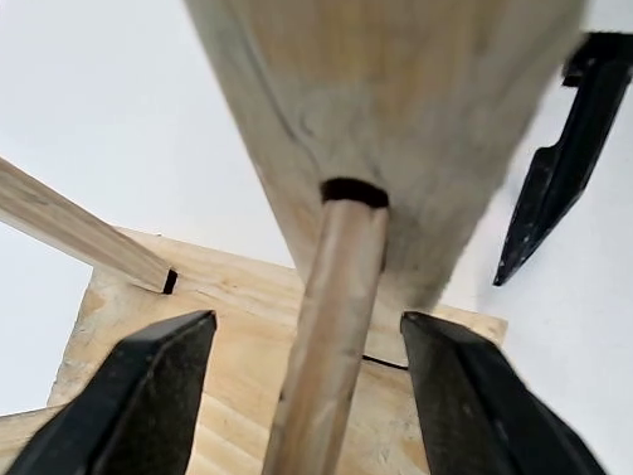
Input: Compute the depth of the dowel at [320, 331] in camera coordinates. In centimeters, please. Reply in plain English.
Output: I'd say 6.5 cm.
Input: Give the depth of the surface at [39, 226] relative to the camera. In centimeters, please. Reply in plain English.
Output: It's 15.1 cm away.
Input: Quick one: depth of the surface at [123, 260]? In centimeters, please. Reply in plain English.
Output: Around 18.1 cm.
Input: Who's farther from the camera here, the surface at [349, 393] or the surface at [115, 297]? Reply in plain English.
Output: The surface at [115, 297] is the more distant one.
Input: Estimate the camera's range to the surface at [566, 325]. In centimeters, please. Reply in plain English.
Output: It's 16.9 cm away.
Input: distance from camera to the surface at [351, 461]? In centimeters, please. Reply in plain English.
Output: The camera is 15.1 cm from the surface at [351, 461].
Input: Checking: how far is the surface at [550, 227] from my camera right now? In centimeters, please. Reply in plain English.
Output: About 16.0 cm.
